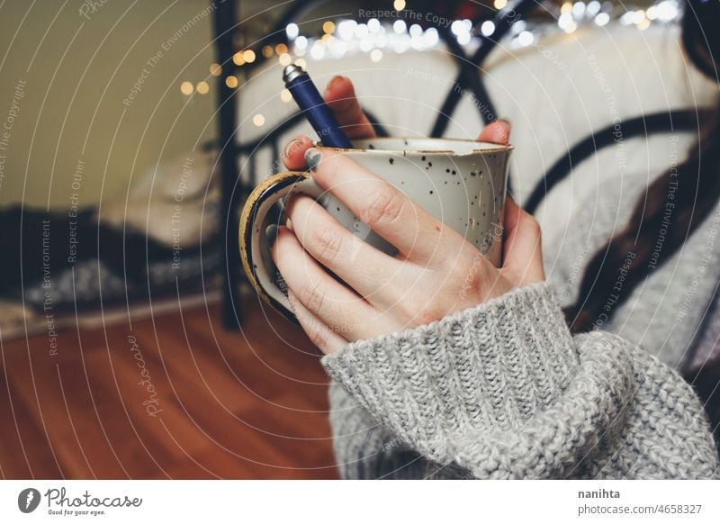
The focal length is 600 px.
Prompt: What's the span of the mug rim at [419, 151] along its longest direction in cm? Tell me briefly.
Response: It's 9.0 cm long.

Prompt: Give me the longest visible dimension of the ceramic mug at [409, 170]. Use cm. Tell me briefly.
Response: It measures roughly 11.9 cm.

